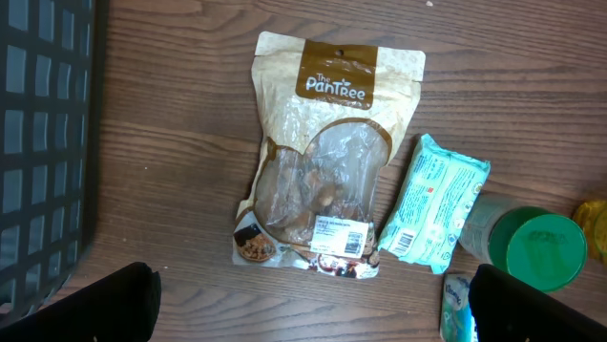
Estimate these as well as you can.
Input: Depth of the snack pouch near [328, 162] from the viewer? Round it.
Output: Around 28 cm.
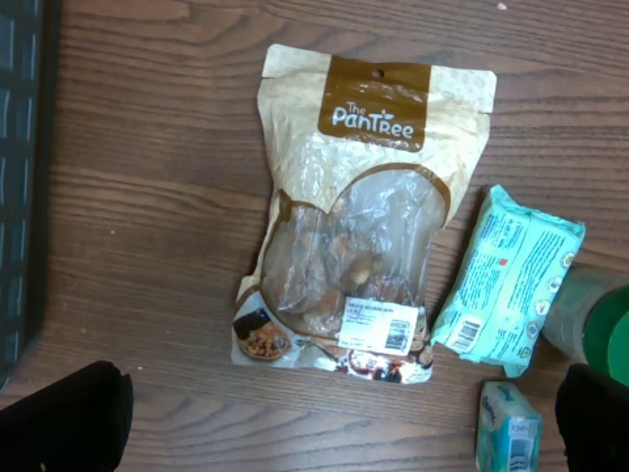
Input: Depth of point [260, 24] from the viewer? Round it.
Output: Around 29 cm.
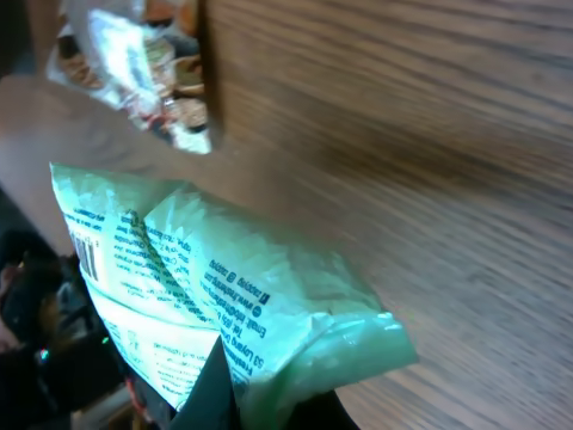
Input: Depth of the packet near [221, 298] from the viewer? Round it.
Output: Around 8 cm.
